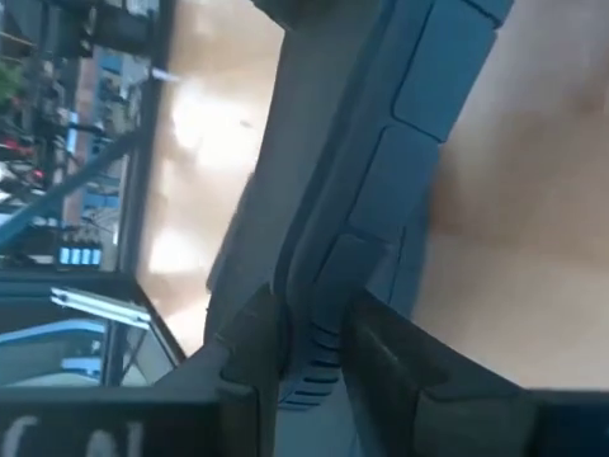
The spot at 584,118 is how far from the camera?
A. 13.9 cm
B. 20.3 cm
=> A
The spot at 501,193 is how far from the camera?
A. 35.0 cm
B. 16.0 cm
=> B
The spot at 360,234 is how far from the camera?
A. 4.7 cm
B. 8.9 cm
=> B
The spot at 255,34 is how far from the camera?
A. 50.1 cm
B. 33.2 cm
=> B
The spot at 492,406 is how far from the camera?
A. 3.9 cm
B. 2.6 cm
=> A
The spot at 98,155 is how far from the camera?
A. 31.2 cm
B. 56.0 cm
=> B
